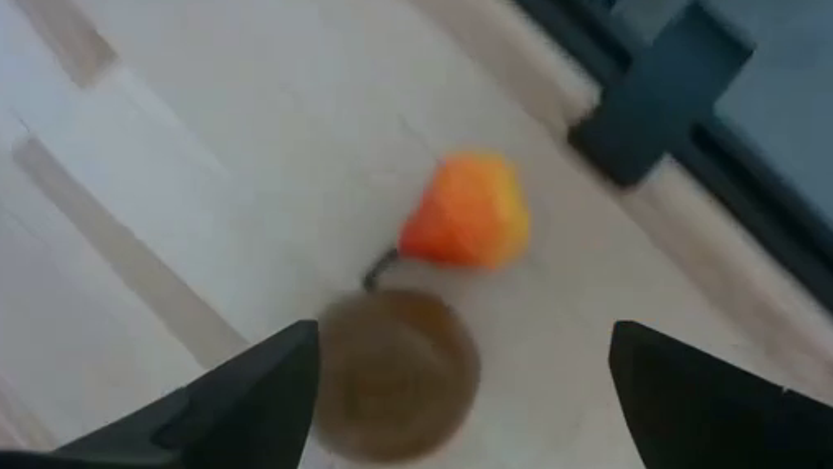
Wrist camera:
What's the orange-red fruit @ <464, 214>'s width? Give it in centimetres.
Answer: 3 centimetres.
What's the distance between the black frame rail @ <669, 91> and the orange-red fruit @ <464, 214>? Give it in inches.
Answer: 3 inches.
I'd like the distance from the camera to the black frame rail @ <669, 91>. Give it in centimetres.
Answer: 15 centimetres.
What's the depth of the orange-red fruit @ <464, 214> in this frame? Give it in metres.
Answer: 0.13 metres.
